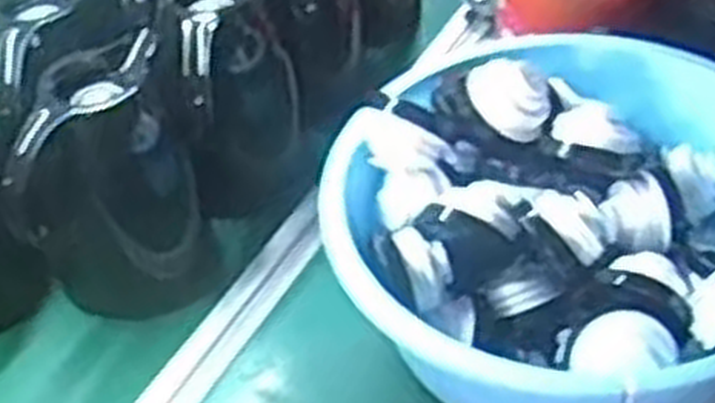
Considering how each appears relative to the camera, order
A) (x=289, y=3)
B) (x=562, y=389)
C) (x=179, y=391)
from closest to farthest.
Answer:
(x=562, y=389) < (x=179, y=391) < (x=289, y=3)

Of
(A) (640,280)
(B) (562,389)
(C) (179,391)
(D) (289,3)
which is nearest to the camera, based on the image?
(B) (562,389)

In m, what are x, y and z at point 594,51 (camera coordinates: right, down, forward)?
(0.206, -0.130, 0.968)

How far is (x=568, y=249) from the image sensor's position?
0.796m

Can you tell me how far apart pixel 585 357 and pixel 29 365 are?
0.461 m

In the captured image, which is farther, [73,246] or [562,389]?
[73,246]

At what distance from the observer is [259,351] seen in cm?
90.1

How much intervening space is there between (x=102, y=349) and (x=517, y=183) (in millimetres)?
367

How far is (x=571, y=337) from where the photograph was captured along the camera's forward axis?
0.782 meters

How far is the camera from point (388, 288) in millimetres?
771

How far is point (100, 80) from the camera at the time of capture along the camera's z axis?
0.865m

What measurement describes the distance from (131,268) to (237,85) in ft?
0.567

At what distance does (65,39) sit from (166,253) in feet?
0.668

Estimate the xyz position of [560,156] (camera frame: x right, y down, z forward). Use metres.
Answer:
(0.154, -0.034, 0.852)

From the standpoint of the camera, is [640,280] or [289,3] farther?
[289,3]

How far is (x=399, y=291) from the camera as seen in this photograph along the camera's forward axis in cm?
77.1

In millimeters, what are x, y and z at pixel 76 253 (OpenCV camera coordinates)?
(-217, 39, 889)

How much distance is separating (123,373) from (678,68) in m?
0.526

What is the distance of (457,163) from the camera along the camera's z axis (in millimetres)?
879

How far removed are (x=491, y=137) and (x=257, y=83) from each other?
0.714ft

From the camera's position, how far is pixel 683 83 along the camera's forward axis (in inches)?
37.10

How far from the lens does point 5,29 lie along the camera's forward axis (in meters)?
0.905

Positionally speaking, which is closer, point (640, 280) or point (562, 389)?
point (562, 389)
